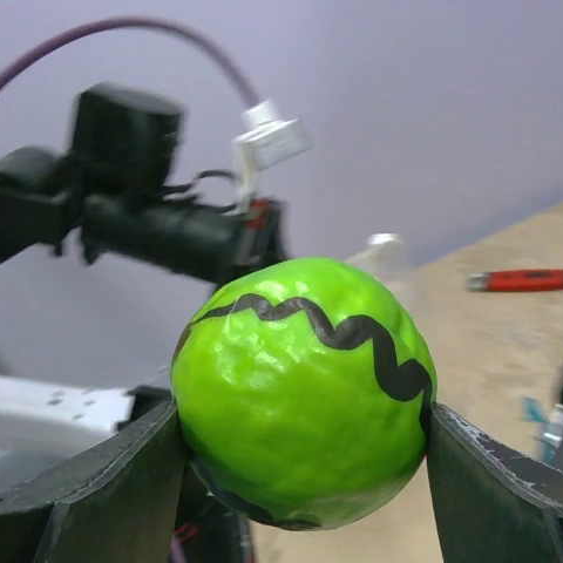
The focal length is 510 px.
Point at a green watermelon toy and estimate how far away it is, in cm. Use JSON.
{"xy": [304, 375], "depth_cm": 11.9}
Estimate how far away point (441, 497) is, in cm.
11.9
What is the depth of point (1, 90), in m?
0.61
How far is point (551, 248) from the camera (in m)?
0.72
